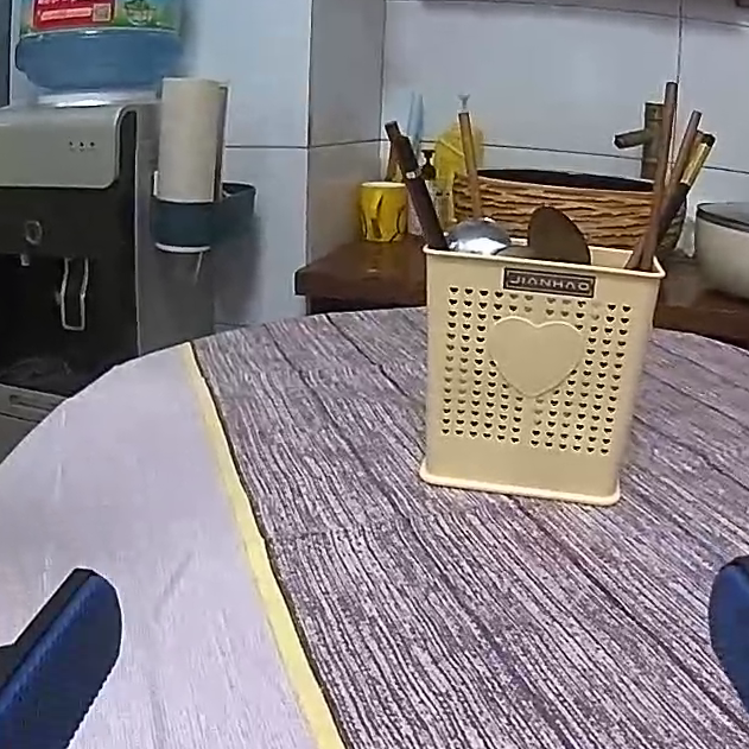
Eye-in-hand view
To pick up the cream utensil holder, how wide is it across (cm)? -> around 12.9 cm
In this picture, how far from the camera is the cream utensil holder (cm)? -> around 42.8 cm
